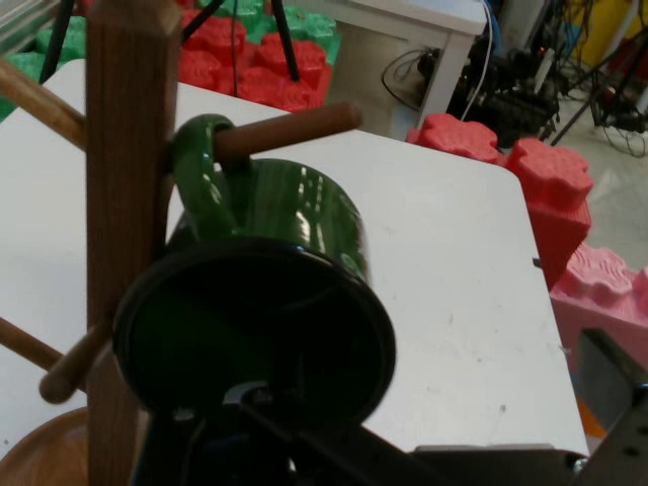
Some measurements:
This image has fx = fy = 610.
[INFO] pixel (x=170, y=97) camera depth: 18.3cm
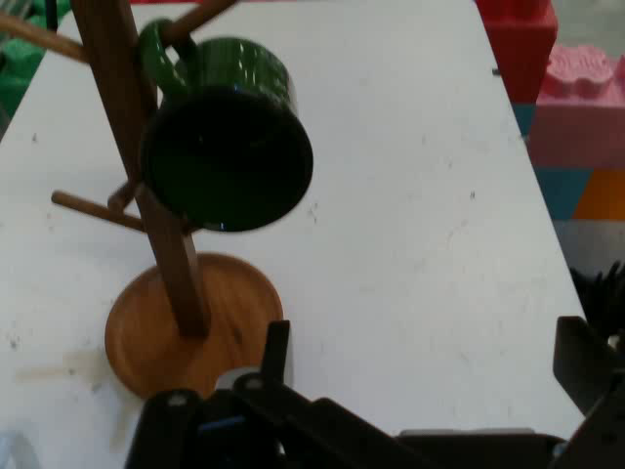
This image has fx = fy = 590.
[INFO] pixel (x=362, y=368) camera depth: 47.9cm
